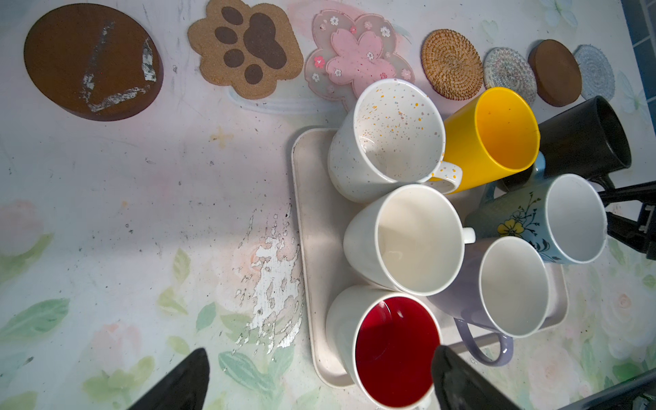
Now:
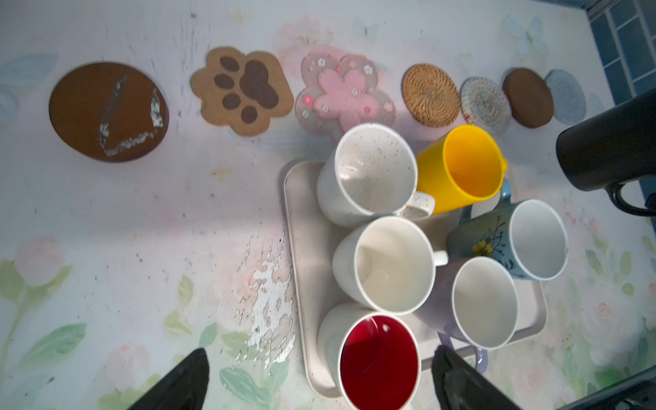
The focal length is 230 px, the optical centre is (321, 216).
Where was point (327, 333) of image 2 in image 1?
[336, 317]
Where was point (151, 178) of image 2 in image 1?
[142, 140]
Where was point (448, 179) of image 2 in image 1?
[479, 147]
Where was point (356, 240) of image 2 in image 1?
[375, 212]
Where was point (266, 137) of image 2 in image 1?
[272, 101]
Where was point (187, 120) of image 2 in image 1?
[184, 77]
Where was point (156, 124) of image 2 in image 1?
[148, 79]
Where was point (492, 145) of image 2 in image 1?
[528, 111]
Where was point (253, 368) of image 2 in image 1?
[255, 352]
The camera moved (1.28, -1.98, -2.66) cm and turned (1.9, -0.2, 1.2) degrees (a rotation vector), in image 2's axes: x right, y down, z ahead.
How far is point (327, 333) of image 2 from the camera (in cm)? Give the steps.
In image 1: (336, 317)
Lens distortion: small, but non-square pixels can throw off triangulation
Estimated depth ≈ 24.5 cm
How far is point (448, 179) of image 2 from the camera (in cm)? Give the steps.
In image 1: (479, 147)
Lens distortion: small
Corrected for the turn = (479, 147) rotated by (-1.9, 0.2, -1.2) degrees = (477, 152)
Shift in x = 477 - 448 = 29 px
Pixels from centre = 477 - 321 = 156 px
Depth = (focal length * move right - pixels from centre * move ahead) / shift = (230 * 1.28 - 156 * (-2.66)) / 29 = (294.4 - (-414.96)) / 29 = 709.36 / 29 = 24.5 cm
